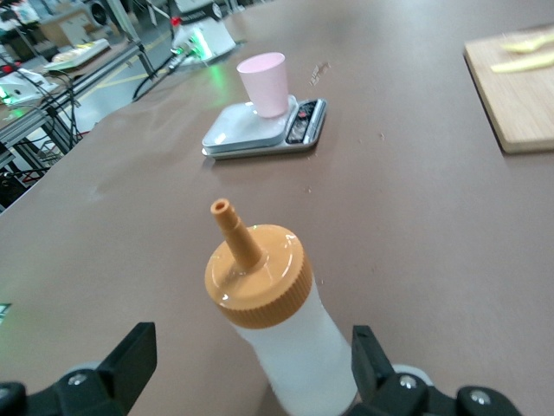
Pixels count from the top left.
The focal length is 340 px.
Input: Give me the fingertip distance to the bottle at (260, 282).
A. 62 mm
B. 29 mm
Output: B
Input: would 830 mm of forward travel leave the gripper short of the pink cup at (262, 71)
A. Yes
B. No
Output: B
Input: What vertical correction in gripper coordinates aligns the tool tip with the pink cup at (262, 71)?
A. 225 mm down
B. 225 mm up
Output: B
